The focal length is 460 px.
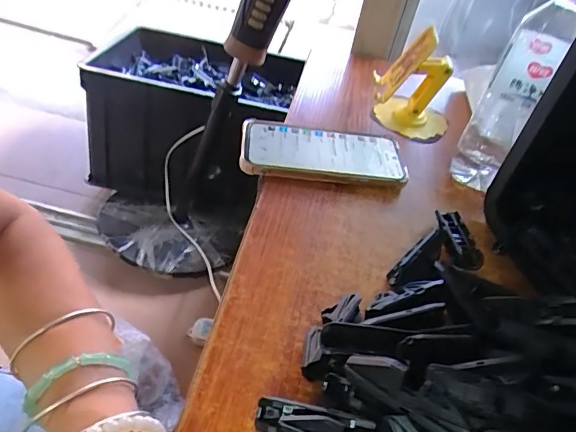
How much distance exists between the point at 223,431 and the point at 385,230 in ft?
0.73

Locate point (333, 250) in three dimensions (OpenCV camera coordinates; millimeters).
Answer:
(39, 29, 396)

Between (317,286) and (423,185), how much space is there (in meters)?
0.19

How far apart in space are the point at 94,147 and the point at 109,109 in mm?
118

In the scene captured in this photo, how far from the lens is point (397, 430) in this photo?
9.80 inches

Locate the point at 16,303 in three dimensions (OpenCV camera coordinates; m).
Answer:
(-0.157, 0.051, 0.272)

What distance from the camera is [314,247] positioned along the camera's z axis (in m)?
0.40

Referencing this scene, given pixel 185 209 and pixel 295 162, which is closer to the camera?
pixel 295 162

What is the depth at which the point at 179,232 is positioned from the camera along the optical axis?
43.23 inches

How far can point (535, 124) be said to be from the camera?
397 millimetres

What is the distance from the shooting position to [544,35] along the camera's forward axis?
420mm

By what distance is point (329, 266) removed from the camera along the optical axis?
0.38m

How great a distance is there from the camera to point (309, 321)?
0.34m

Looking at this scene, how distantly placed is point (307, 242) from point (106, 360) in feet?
0.63

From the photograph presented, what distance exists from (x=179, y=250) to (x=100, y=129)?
33.8cm

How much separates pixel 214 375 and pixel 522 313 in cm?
22.8

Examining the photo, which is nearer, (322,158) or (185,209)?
(322,158)

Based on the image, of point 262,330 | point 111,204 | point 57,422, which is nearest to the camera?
point 57,422

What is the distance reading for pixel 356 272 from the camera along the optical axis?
1.254 feet

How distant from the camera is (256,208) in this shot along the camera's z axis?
0.42 m

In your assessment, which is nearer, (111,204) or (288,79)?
(111,204)

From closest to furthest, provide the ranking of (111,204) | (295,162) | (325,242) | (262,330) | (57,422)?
(57,422)
(262,330)
(325,242)
(295,162)
(111,204)

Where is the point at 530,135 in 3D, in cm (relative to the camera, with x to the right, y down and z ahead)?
(21.3, -7.1, 40.3)
